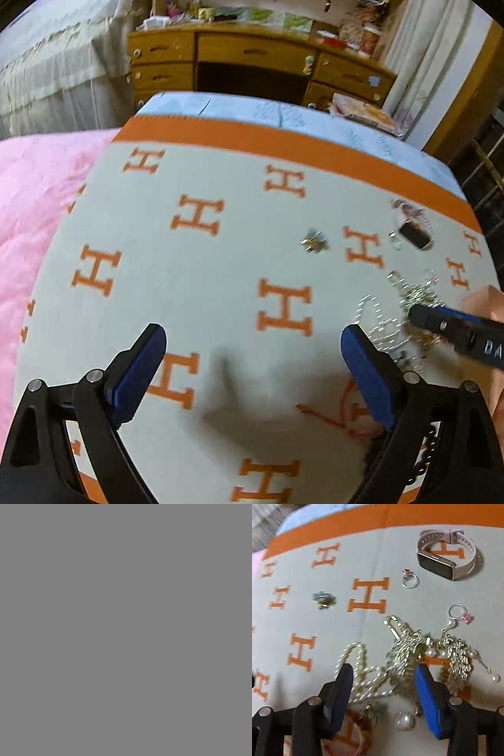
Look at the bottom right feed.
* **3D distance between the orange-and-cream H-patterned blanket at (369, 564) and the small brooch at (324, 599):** 7.2 centimetres
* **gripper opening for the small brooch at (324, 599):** 2.2 centimetres
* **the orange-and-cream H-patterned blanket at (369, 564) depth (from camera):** 20.9 centimetres
